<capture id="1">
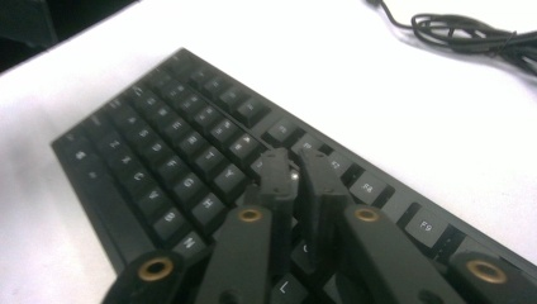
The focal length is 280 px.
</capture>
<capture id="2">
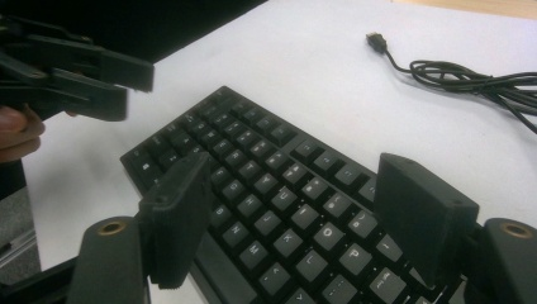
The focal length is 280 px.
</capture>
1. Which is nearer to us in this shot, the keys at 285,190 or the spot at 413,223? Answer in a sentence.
Of the spot at 413,223 and the keys at 285,190, the one nearer the lens is the spot at 413,223.
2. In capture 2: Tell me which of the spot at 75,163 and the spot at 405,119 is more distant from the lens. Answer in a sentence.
Given the spot at 75,163 and the spot at 405,119, the farther one from the lens is the spot at 75,163.
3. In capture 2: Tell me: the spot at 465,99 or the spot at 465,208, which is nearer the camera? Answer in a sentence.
Out of the spot at 465,99 and the spot at 465,208, closest to the camera is the spot at 465,208.
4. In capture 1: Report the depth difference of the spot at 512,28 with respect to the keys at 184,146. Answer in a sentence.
Seen from the camera, the spot at 512,28 lies further off than the keys at 184,146 by about 1.5 inches.
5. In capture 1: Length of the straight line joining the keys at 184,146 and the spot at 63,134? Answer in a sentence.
Measured point to point, the keys at 184,146 and the spot at 63,134 are 4.1 inches apart.
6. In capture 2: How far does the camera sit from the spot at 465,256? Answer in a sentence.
The z-distance from the camera to the spot at 465,256 is 2.7 inches.
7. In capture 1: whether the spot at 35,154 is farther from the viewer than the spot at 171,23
nope
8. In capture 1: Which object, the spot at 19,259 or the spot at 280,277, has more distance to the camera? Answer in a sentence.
Of the spot at 19,259 and the spot at 280,277, the camera is farther from the spot at 19,259.
